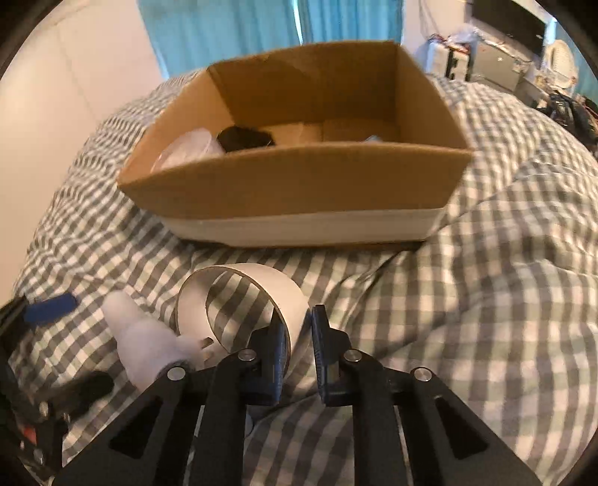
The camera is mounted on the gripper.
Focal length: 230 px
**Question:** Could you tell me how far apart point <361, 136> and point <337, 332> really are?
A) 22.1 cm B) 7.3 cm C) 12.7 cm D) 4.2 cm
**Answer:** A

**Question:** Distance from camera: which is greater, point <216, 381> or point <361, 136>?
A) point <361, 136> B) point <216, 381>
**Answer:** A

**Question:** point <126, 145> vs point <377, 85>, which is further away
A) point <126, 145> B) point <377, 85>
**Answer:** A

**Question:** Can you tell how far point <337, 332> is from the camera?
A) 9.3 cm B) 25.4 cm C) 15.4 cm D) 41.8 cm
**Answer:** A

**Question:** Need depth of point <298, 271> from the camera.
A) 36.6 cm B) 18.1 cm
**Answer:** B

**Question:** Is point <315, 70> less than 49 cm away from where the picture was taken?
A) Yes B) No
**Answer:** A

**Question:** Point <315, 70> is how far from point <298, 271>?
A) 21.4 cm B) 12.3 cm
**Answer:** A

